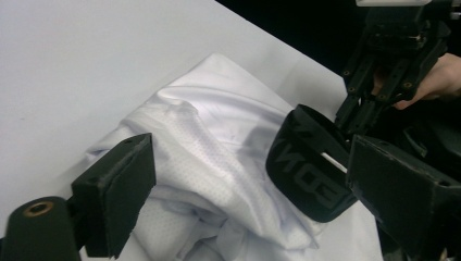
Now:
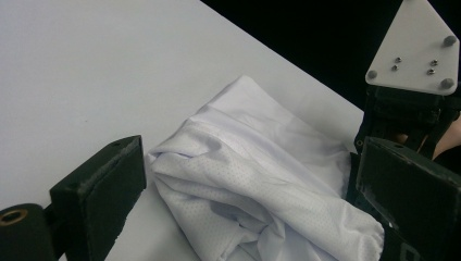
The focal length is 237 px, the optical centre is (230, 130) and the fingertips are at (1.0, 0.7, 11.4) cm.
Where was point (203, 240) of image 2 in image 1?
[155, 242]
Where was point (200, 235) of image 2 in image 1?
[151, 237]
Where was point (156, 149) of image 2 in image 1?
[96, 146]
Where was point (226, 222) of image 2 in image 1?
[182, 219]
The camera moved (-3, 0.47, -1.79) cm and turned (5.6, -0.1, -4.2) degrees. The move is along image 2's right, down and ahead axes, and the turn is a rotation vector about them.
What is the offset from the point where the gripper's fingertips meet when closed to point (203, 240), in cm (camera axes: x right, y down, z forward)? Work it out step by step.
Match in image 1: (155, 242)
Lens distortion: small
With the camera's turn undone = (155, 242) rotated by (-5.6, 0.1, 4.2) degrees = (142, 265)
Shift in x = 142 - 203 = -61 px
Pixels from centre = 142 - 230 = -88 px
Depth = (focal length · move right - pixels from centre · move ahead) / shift = (237 · (-3) - (-88) · (-1.79)) / (-61) = (-711 - 157.52) / (-61) = -868.52 / (-61) = 14.2 cm
Right of the camera = (x - centre x) · depth / focal length = (203 - 230) · 14.2 / 237 = -1.6 cm
Down from the camera = (y - centre y) · depth / focal length = (240 - 130) · 14.2 / 237 = 6.6 cm
From the fingertips = (right, down, depth) - fingertips = (-1.6, 6.6, 14.2) - (1.0, 0.7, 11.4) = (-2.6, 5.9, 2.8) cm
Between the fingers? no
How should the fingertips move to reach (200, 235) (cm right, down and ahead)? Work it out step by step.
Match in image 1: (151, 237)
Lens distortion: small
With the camera's turn undone = (151, 237) rotated by (-5.6, 0.1, 4.2) degrees = (139, 260)
Shift in x = 139 - 200 = -61 px
Pixels from centre = 139 - 230 = -91 px
Depth = (focal length · move right - pixels from centre · move ahead) / shift = (237 · (-3) - (-91) · (-1.79)) / (-61) = (-711 - 162.89) / (-61) = -873.89 / (-61) = 14.3 cm
Right of the camera = (x - centre x) · depth / focal length = (200 - 230) · 14.3 / 237 = -1.8 cm
Down from the camera = (y - centre y) · depth / focal length = (235 - 130) · 14.3 / 237 = 6.3 cm
From the fingertips = (right, down, depth) - fingertips = (-1.8, 6.3, 14.3) - (1.0, 0.7, 11.4) = (-2.8, 5.6, 2.9) cm
Between the fingers? no
